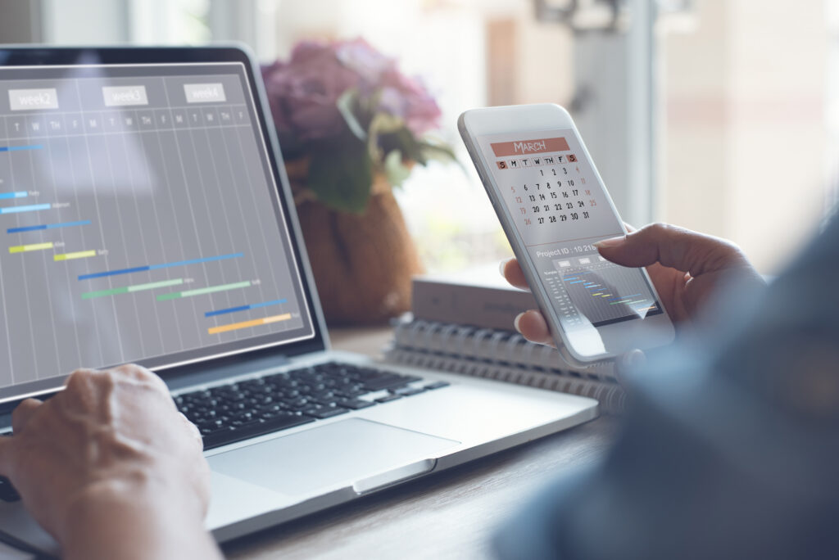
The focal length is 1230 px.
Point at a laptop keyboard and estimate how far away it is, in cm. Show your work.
Pixel: (292, 399)
Edges: (187, 417), (444, 382)
Span in the image = √((444 - 187)² + (417 - 382)²) = 259 px
Real span ≈ 16.1 cm
Depth = focal length × real span / span in the image = 1230 × 16.1 / 259 = 76.5 cm
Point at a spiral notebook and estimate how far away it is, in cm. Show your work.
Pixel: (500, 359)
Edges: (394, 334), (623, 390)
Span in the image = √((623 - 394)² + (390 - 334)²) = 236 px
Real span ≈ 15.9 cm
Depth = focal length × real span / span in the image = 1230 × 15.9 / 236 = 82.9 cm
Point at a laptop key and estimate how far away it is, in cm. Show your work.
Pixel: (255, 430)
Edges: (204, 443), (314, 418)
Span in the image = √((314 - 204)² + (443 - 418)²) = 113 px
Real span ≈ 6.5 cm
Depth = focal length × real span / span in the image = 1230 × 6.5 / 113 = 70.8 cm
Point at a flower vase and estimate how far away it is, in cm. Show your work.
Pixel: (356, 254)
Edges: (305, 160), (390, 316)
Span in the image = √((390 - 305)² + (316 - 160)²) = 178 px
Real span ≈ 15.2 cm
Depth = focal length × real span / span in the image = 1230 × 15.2 / 178 = 105.0 cm
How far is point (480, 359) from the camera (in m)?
0.84
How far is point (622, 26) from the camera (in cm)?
116.1
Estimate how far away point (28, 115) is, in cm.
77.4
